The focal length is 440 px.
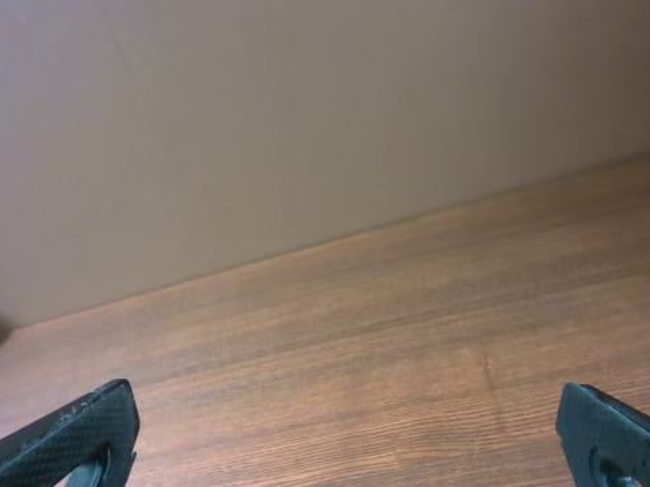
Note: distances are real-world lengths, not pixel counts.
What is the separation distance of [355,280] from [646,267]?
0.293 metres

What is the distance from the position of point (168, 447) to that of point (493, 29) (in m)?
0.542

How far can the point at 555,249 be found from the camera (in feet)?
1.448

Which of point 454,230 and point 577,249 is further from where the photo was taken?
point 454,230

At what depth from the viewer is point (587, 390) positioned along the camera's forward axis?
0.083m

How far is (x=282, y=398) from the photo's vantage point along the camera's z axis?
38.3 cm

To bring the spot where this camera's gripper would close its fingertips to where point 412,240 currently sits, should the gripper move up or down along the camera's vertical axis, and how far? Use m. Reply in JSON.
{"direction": "up", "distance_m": 0.039}

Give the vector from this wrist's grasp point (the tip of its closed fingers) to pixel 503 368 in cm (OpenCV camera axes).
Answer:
(13.1, 6.2, 23.4)

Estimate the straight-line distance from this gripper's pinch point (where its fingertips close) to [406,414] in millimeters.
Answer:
252

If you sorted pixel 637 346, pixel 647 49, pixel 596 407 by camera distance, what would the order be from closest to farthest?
pixel 596 407 → pixel 637 346 → pixel 647 49

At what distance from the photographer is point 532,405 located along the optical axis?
0.291 metres

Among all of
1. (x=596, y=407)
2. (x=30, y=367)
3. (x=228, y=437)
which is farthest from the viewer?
(x=30, y=367)

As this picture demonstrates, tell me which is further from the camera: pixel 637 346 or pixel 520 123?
pixel 520 123

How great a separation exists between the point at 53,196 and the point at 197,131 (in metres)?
0.224

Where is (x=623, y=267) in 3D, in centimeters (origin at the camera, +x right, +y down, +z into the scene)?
(27.5, 2.2, 38.3)

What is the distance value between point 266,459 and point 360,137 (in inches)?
15.11

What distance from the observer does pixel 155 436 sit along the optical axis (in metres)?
0.395

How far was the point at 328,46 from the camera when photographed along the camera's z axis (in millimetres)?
506

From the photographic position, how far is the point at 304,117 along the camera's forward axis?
0.547 meters

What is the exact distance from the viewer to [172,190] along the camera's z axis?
603 millimetres

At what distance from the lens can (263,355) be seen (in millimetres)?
450

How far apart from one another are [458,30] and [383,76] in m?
0.098

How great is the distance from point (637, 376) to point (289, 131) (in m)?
0.442

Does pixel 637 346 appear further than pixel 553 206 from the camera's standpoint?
No

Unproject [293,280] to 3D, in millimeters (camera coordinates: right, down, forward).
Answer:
(-40, 48, 569)

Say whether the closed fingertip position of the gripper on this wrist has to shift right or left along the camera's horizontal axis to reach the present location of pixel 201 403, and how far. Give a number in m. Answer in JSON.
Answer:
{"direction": "left", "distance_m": 0.120}

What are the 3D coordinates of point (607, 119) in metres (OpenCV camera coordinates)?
(0.363, -0.159, 0.535)
